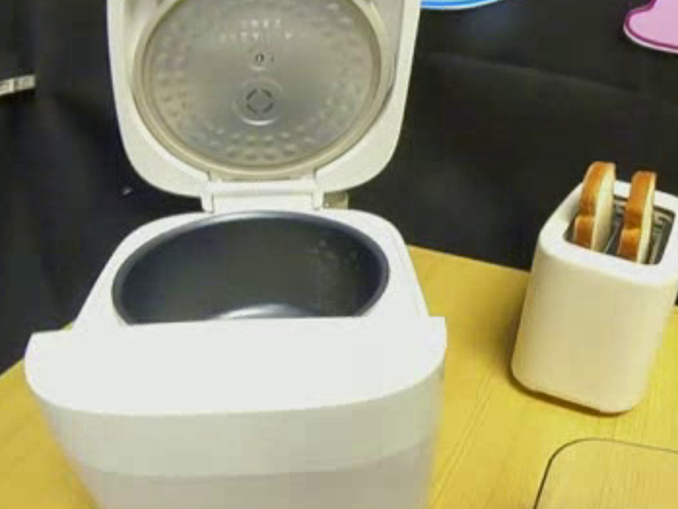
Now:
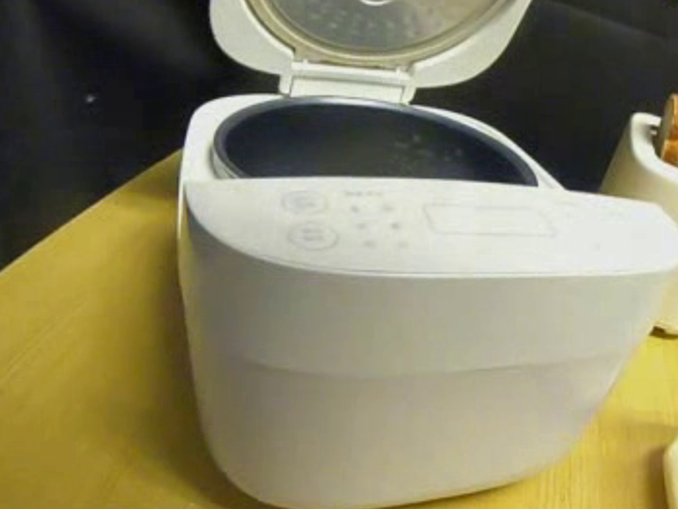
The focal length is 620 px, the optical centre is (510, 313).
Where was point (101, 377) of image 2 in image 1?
hidden
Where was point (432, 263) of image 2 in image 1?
[157, 405]
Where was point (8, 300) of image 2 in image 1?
[20, 386]
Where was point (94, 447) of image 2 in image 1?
[55, 508]
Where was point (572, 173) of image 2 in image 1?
hidden
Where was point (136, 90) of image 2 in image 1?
hidden
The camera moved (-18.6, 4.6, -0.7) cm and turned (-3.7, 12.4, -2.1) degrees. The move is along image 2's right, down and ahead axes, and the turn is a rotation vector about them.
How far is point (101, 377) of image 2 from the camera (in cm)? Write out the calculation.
Match in image 1: hidden, so can't triangulate
Depth by eye ≈ 34.1 cm
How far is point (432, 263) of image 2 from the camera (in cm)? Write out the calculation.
Match in image 1: (157, 405)
Lens distortion: too large to triangulate
Depth by eye ≈ 21.9 cm
